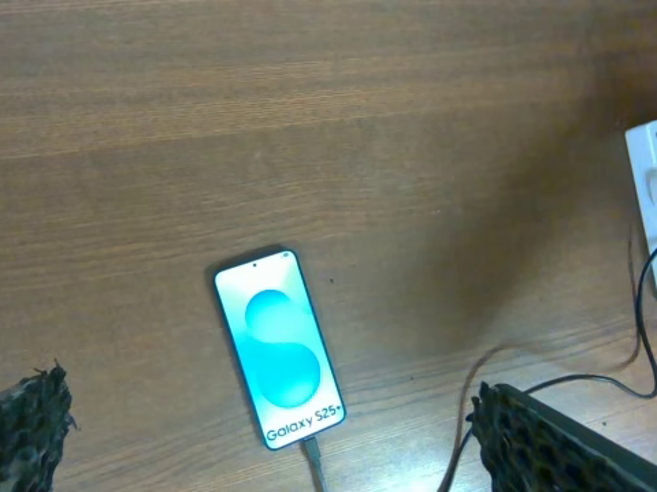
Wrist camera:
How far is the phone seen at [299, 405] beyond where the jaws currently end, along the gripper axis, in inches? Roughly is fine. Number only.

8

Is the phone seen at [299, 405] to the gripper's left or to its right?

right

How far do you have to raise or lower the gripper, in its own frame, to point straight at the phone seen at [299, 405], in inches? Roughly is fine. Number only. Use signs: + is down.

8

